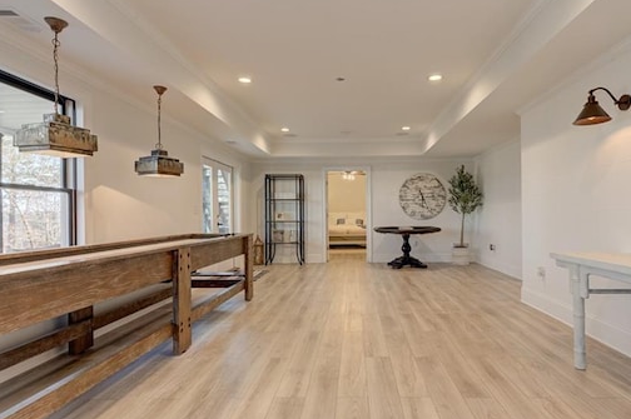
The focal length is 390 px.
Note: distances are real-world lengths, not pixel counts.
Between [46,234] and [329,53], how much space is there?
9.33ft

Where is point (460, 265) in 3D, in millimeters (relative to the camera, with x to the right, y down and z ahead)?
(2820, 1104, 7449)

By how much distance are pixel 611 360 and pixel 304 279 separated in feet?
14.0

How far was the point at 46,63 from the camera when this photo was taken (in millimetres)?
3057

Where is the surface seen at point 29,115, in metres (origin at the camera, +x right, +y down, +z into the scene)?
(-2.19, -0.71, 3.13)

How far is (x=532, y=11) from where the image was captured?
2811 mm

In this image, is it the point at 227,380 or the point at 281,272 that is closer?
the point at 227,380

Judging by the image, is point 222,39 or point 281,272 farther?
point 281,272

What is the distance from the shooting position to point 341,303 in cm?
447

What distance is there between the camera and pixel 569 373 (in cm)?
236

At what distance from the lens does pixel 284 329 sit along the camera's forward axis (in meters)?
3.46

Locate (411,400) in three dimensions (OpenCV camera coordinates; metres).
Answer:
(0.52, 1.05, 2.06)

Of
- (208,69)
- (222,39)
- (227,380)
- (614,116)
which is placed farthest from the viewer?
(208,69)

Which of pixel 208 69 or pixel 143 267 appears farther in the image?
pixel 208 69

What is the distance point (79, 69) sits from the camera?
3302 mm

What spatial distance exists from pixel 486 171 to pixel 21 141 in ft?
23.4

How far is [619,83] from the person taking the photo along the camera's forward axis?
9.24ft

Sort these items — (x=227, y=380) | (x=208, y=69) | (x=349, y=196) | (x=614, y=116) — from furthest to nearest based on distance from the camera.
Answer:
(x=349, y=196) → (x=208, y=69) → (x=614, y=116) → (x=227, y=380)

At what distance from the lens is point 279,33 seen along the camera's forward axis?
3.27 meters

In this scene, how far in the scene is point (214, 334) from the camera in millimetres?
3361

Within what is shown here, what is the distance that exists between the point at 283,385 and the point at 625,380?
2060mm

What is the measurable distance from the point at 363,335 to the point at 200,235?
242cm

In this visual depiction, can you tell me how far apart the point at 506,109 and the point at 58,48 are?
424 cm
